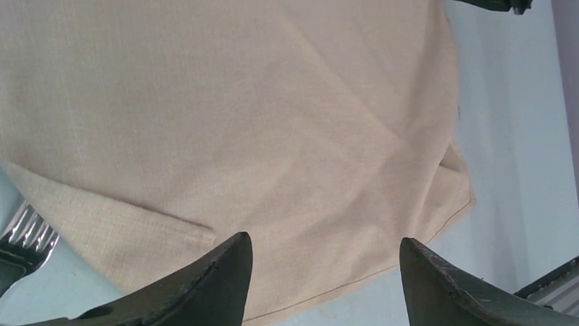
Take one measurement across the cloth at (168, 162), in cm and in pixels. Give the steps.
Actual span ≈ 45.3 cm
Edges: (0, 162), (463, 162)
Span in pixels = 463 − 0 = 463 px
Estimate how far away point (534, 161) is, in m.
0.58
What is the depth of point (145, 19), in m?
0.27
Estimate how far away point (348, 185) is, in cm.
37.0
